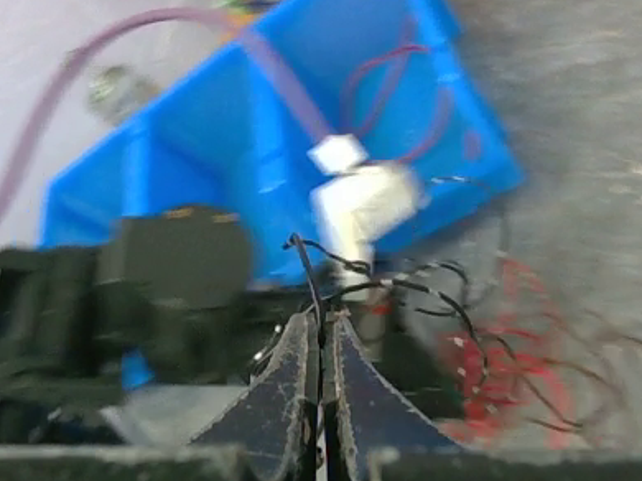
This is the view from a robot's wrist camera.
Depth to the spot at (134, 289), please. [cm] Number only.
28.1
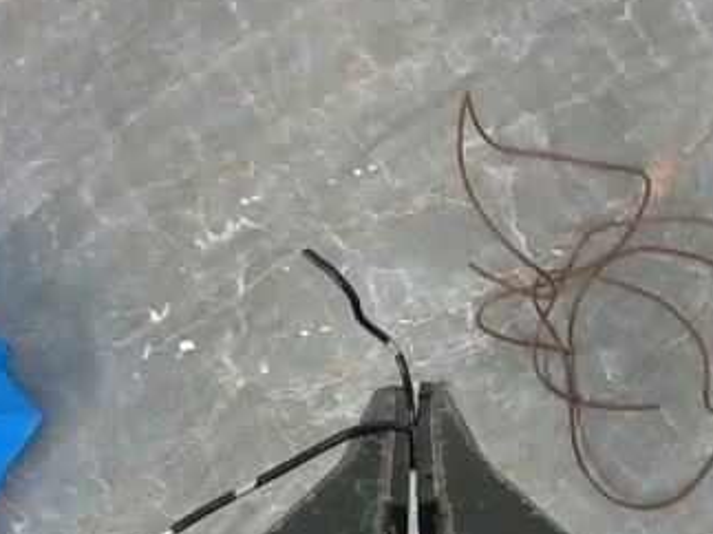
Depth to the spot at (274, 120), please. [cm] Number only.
42.6
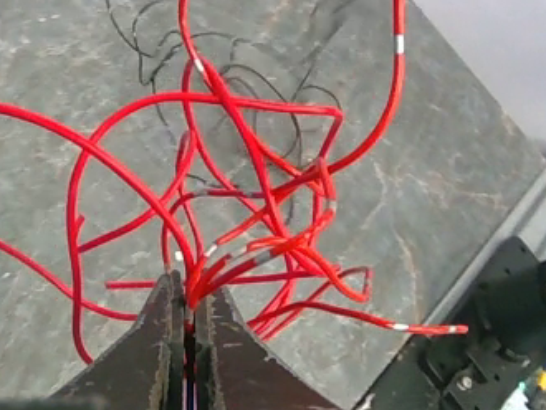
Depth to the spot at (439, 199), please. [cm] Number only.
59.8
